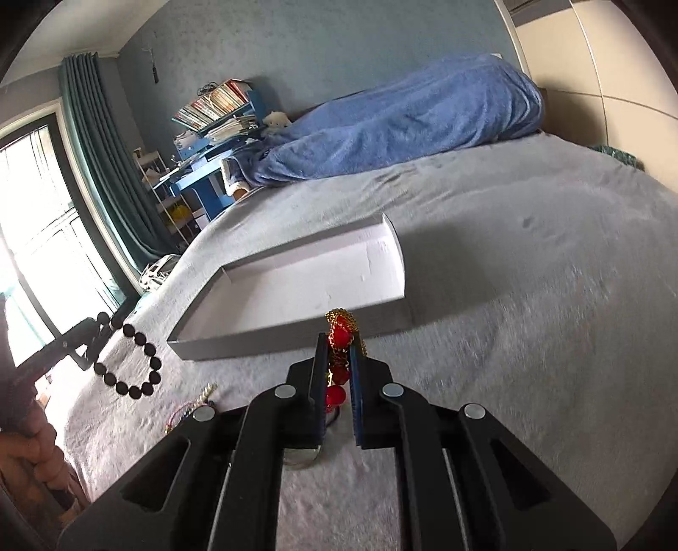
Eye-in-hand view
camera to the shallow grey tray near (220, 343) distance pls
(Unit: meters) about 0.254 meters
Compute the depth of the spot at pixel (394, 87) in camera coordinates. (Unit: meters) about 0.944 meters
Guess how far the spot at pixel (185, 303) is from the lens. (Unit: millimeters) about 447 millimeters
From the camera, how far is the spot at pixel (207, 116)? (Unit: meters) about 1.431 meters
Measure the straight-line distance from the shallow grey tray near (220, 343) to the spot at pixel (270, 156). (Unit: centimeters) about 100.7 centimeters
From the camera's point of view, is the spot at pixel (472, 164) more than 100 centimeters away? nope
